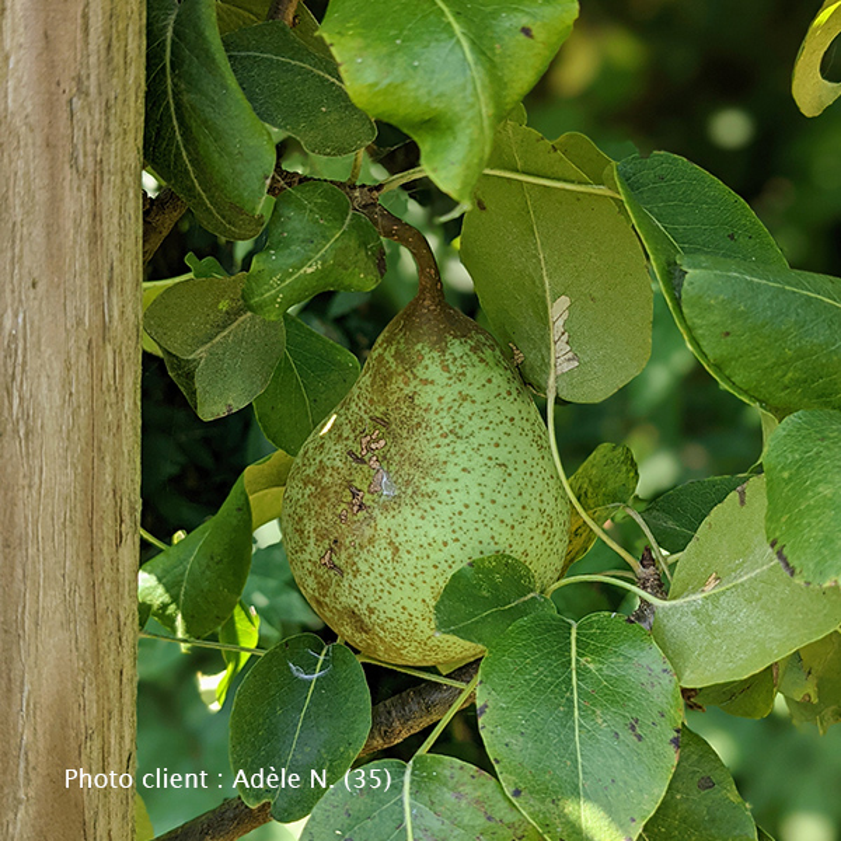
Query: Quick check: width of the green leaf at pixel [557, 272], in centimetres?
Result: approximately 3.9 cm
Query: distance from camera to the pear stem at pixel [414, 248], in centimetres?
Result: approximately 34.8 cm
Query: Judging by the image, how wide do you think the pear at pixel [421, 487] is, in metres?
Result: approximately 0.063 m
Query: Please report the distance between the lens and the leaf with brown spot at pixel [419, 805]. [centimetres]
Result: approximately 33.2 cm
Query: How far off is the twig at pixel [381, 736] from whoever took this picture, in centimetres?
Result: approximately 39.1 cm
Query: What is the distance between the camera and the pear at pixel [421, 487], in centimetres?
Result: approximately 33.0 cm
